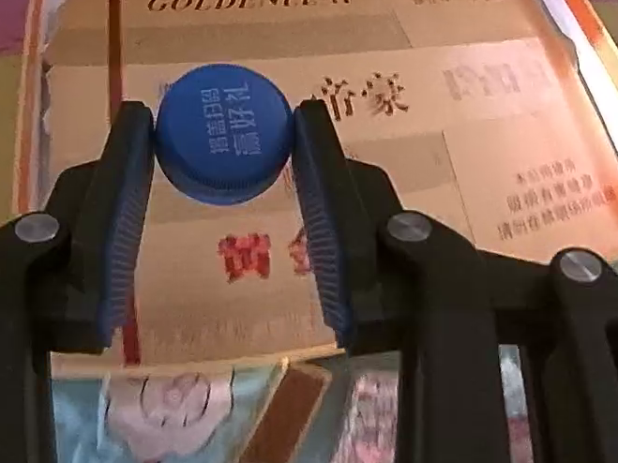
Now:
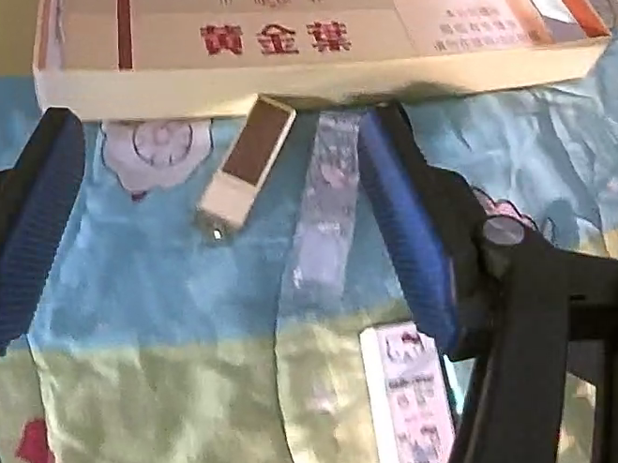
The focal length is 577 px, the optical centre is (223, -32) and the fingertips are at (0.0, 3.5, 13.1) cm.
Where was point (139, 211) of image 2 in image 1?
out of view
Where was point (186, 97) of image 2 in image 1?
[200, 360]
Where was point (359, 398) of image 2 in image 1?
out of view
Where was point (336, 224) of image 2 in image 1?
out of view
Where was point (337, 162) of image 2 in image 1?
[374, 439]
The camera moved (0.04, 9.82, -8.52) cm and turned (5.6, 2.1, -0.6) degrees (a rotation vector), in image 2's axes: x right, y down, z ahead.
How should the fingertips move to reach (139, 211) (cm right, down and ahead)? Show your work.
Same point in image 1: out of view, so can't triangulate
Estimated depth: about 20.5 cm
Right of the camera: about -3.2 cm
Down from the camera: about 9.3 cm
Offset = (right, down, depth) - fingertips = (-3.2, 9.3, 20.5) - (0.0, 3.5, 13.1) = (-3.2, 5.8, 7.4) cm
Would the fingertips close on that exact spot? no
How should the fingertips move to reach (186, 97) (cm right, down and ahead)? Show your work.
Same point in image 1: (200, 360)
Lens distortion: too large to triangulate
Estimated depth: about 23.1 cm
Right of the camera = (x - centre x) * depth / focal length = (186 - 223) * 23.1 / 577 = -1.5 cm
Down from the camera = (y - centre y) * depth / focal length = (97 - (-32)) * 23.1 / 577 = 5.2 cm
Offset = (right, down, depth) - fingertips = (-1.5, 5.2, 23.1) - (0.0, 3.5, 13.1) = (-1.5, 1.7, 10.0) cm
Would the fingertips close on that exact spot? no
